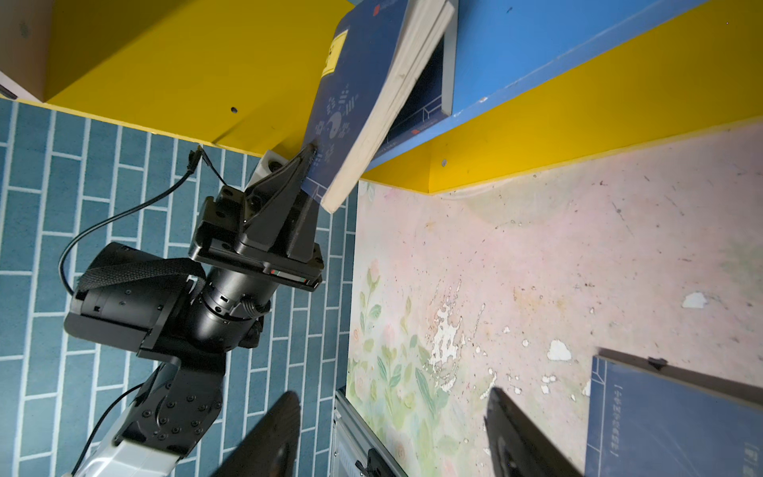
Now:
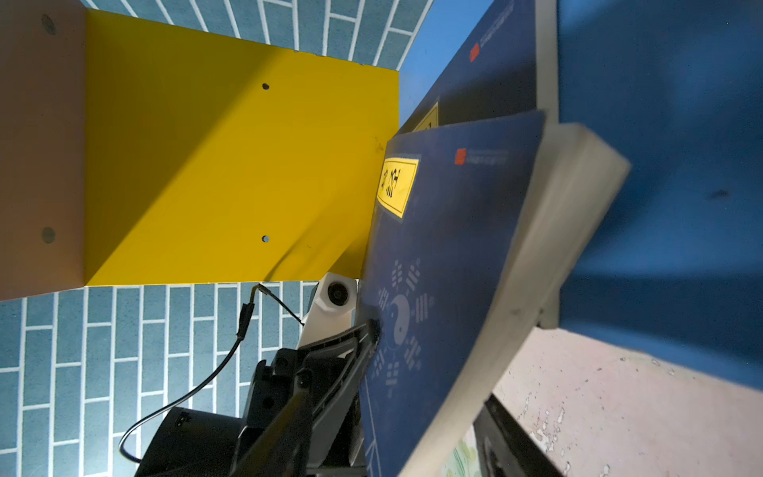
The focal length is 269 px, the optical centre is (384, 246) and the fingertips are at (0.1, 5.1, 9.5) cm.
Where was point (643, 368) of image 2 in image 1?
[506, 228]
